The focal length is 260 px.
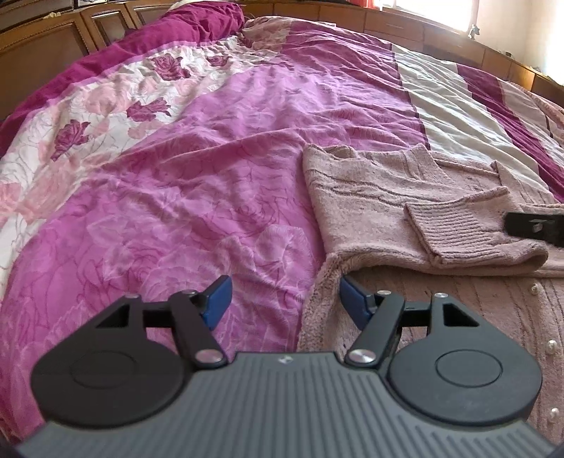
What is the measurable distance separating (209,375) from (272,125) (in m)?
0.366

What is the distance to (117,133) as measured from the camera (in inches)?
13.34

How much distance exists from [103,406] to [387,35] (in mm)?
2479

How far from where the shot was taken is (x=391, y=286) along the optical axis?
0.182 metres

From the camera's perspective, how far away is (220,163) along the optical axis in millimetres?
295

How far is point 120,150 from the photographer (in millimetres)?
314

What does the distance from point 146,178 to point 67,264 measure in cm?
14.3

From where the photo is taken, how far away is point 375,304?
9.6 centimetres

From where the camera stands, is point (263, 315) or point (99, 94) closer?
point (263, 315)

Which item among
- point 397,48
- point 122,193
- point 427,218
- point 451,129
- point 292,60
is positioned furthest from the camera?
point 397,48

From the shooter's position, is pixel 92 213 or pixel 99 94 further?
pixel 99 94

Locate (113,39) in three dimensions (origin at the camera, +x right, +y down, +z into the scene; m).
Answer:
(-0.672, -0.691, 0.674)

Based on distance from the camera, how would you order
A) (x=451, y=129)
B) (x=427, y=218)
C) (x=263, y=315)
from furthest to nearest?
(x=451, y=129), (x=427, y=218), (x=263, y=315)

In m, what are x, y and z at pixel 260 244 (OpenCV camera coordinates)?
(-0.020, 0.022, 0.207)

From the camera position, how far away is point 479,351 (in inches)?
1.98

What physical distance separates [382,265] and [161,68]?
0.670 metres

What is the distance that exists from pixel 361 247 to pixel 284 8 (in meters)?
2.393

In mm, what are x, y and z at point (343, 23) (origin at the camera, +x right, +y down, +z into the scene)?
(487, -1636, 1734)

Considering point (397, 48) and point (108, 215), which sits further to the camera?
point (397, 48)

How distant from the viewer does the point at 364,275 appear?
0.616ft

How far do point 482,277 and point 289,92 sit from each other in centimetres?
46.1

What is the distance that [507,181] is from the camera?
30.3cm

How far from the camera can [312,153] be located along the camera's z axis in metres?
0.294
